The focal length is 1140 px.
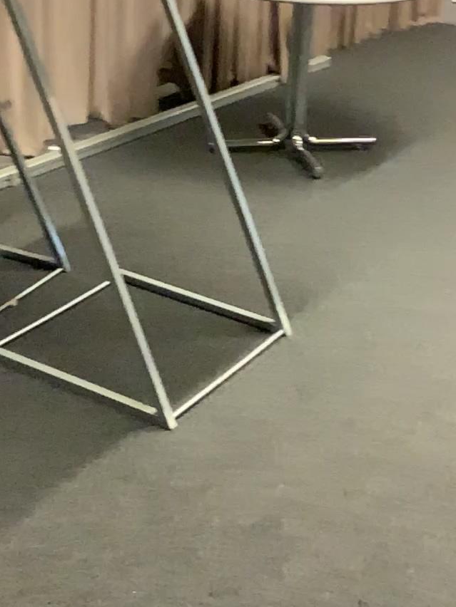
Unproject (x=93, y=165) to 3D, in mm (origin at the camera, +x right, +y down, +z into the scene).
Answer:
(-504, -520, 4257)

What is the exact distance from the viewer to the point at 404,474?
2.60 metres

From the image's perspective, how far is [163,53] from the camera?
4775 millimetres

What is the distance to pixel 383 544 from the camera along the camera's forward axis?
7.78ft

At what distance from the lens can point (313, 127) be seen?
187 inches

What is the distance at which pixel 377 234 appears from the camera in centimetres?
380

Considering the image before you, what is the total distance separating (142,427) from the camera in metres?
2.69

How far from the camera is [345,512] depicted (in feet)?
8.07

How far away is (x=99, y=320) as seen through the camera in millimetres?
3147

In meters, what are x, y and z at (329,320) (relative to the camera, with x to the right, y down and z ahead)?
(0.29, 0.05, 3.24)

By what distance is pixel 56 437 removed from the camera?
2630mm
